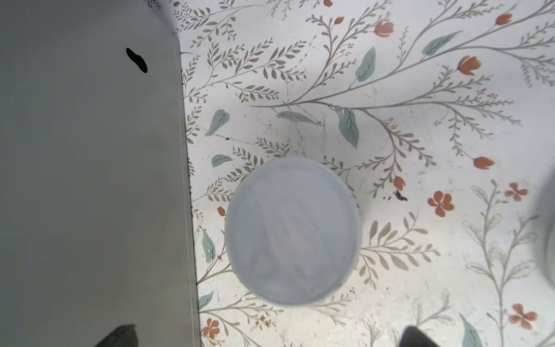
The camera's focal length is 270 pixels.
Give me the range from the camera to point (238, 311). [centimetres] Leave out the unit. 22.4
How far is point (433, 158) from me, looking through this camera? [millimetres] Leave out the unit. 211
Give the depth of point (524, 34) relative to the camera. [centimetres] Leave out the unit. 21.5
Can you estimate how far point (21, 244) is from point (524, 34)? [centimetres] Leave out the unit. 34.6
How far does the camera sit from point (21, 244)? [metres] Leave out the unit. 0.121
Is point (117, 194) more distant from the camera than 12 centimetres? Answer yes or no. yes
